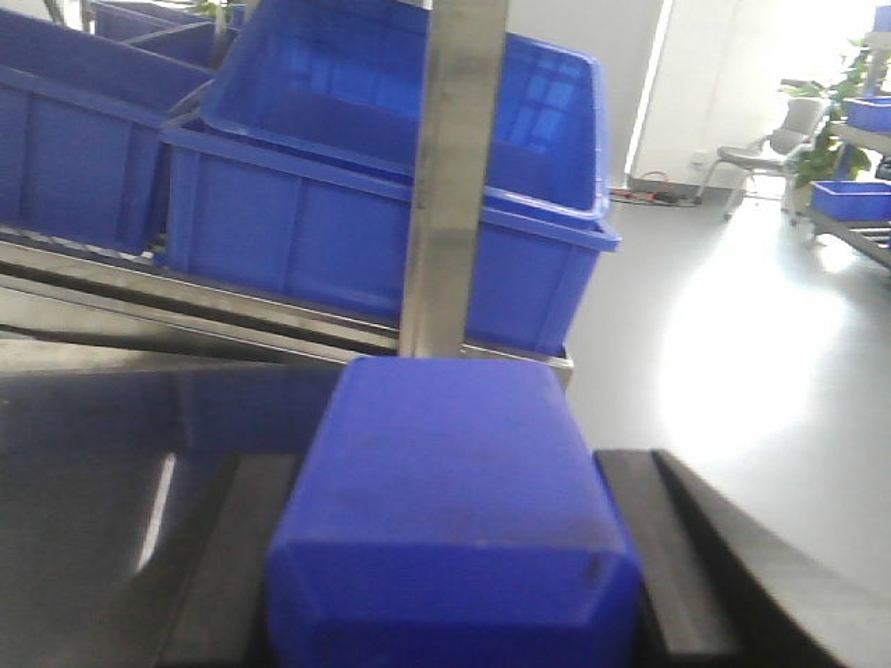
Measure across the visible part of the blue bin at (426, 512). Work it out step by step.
Physical size: about 3.9 cm
Endpoints: (284, 512), (616, 512)
Apparent size = 616 - 284 = 332 px
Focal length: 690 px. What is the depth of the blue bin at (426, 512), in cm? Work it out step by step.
Distance from the camera = focal length * physical size / apparent size = 690 * 3.9 / 332 = 8.1 cm
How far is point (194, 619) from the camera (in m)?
0.07
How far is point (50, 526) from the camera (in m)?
0.45
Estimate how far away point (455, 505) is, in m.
0.08
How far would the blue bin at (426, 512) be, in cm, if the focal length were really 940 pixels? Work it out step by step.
Distance from the camera = focal length * physical size / apparent size = 940 * 3.9 / 332 = 11.0 cm
